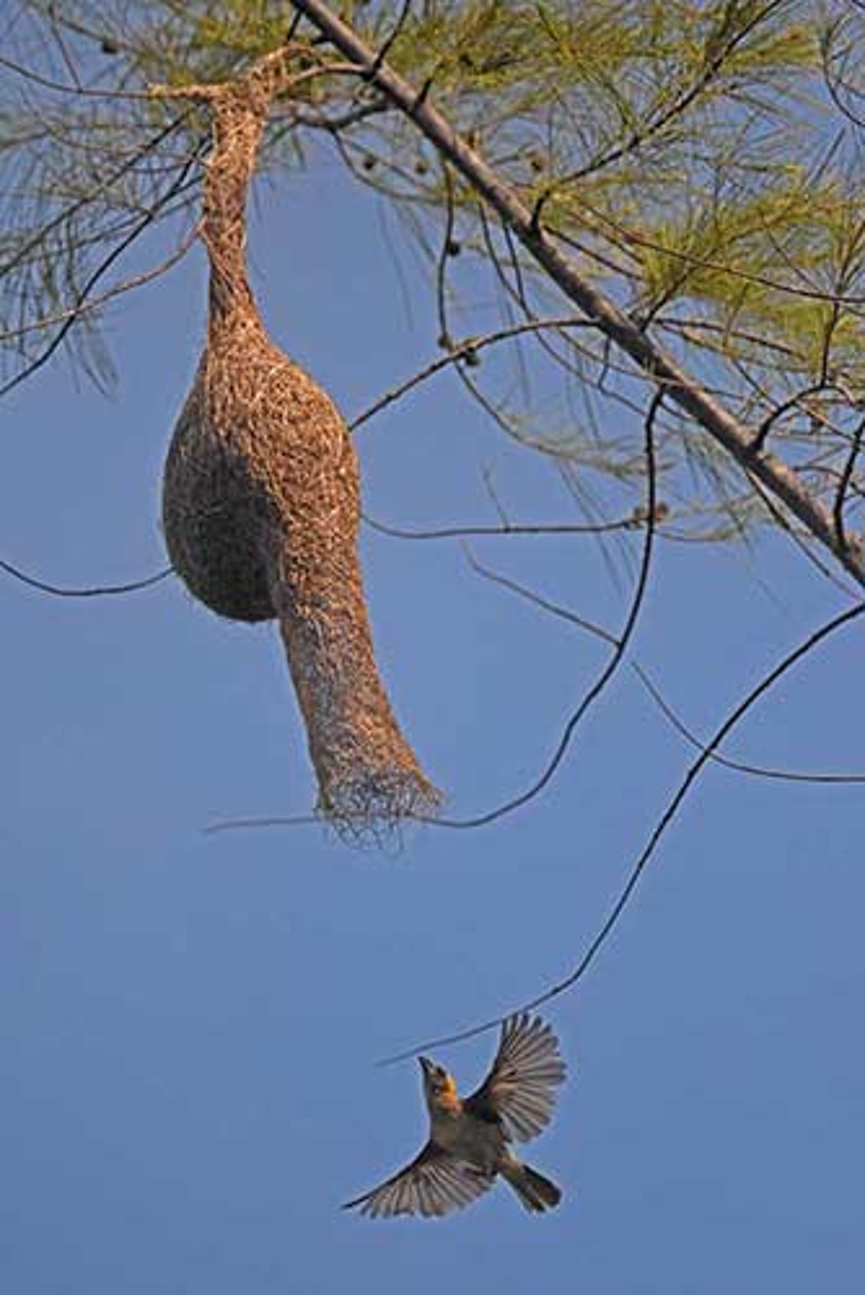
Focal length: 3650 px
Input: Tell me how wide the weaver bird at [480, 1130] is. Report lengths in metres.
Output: 0.18
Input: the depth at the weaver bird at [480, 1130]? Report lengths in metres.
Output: 2.72
